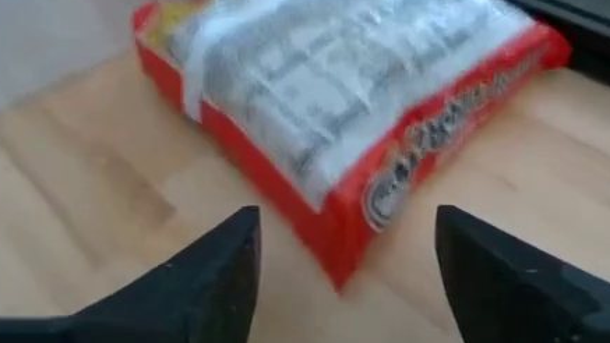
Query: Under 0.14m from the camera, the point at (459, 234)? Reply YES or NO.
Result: YES.
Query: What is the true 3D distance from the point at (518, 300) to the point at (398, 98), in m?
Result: 0.069m.
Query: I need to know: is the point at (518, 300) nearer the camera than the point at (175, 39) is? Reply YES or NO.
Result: YES.
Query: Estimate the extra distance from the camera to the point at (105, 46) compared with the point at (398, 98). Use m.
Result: 0.066m.
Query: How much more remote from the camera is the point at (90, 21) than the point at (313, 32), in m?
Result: 0.070m.
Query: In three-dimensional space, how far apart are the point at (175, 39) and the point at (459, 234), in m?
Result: 0.100m.
